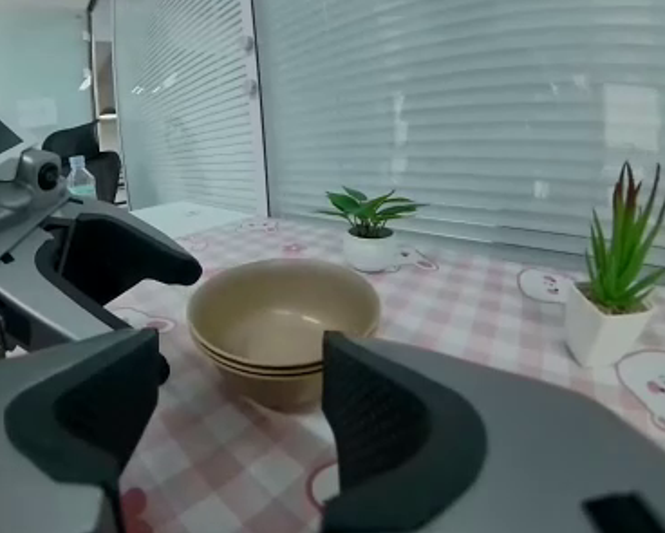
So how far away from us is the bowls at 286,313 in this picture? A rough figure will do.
Roughly 22 cm
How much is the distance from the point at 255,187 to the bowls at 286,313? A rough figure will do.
Roughly 42 cm
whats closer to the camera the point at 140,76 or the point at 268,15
The point at 268,15
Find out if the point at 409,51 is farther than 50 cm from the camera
No
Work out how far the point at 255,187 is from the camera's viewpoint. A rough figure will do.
Roughly 56 cm
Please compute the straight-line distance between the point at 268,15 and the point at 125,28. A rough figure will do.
Roughly 101 cm
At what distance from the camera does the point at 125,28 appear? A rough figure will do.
Roughly 68 cm
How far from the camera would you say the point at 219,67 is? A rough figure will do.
Roughly 50 cm
